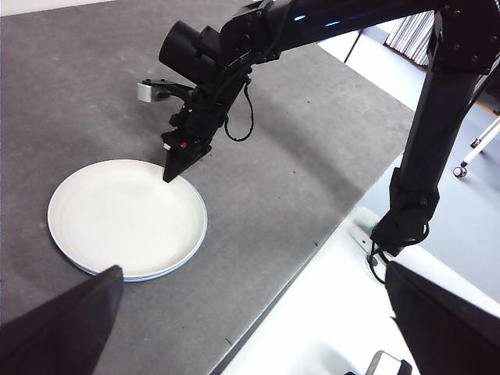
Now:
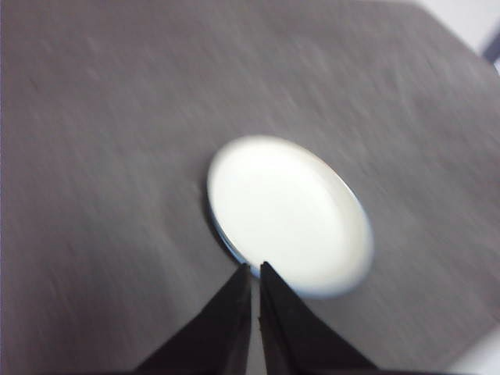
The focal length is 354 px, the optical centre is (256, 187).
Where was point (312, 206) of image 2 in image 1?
[159, 208]
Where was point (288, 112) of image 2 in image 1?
[123, 126]
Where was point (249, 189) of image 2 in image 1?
[96, 210]
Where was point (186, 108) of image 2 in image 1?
[14, 149]
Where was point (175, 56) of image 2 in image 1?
out of view
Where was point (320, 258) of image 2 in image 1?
[172, 250]
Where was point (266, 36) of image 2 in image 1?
[87, 54]
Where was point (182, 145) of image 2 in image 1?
[18, 188]
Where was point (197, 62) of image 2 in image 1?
[16, 99]
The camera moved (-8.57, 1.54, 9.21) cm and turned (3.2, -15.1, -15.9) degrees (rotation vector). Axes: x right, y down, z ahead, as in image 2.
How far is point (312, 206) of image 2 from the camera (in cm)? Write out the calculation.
Match in image 1: (159, 208)
Lens distortion: small
Without the rotation = (159, 208) rotated by (-3.2, 15.1, 15.9) degrees = (249, 213)
Parallax in x = 249 - 312 = -63 px
Pixels from centre = 249 - 256 = -7 px
Depth = (focal length * move right - pixels from centre * move ahead) / parallax = (354 * (-8.57) - (-7) * 9.21) / (-63) = (-3033.78 - (-64.47)) / (-63) = -2969.31 / (-63) = 47.1 cm
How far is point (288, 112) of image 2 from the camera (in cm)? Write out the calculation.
Match in image 1: (123, 126)
Lens distortion: small
Without the rotation = (123, 126) rotated by (-3.2, 15.1, 15.9) degrees = (239, 129)
Parallax in x = 239 - 288 = -49 px
Pixels from centre = 239 - 256 = -17 px
Depth = (focal length * move right - pixels from centre * move ahead) / parallax = (354 * (-8.57) - (-17) * 9.21) / (-49) = (-3033.78 - (-156.57)) / (-49) = -2877.21 / (-49) = 58.7 cm
